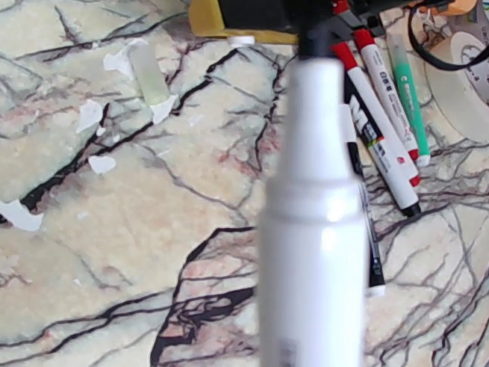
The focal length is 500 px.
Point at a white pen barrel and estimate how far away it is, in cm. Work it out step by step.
Position in the image: (310, 287)
Opposite edges: (258, 315), (362, 316)
Size in the image = √((362 - 258)² + (316 - 315)²) = 104 px
Actual size ≈ 1.3 cm
Distance from the camera = focal length × actual size / size in the image = 500 × 1.3 / 104 = 6.2 cm
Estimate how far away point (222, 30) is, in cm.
24.6
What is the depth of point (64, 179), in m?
0.242
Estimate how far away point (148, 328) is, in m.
0.242
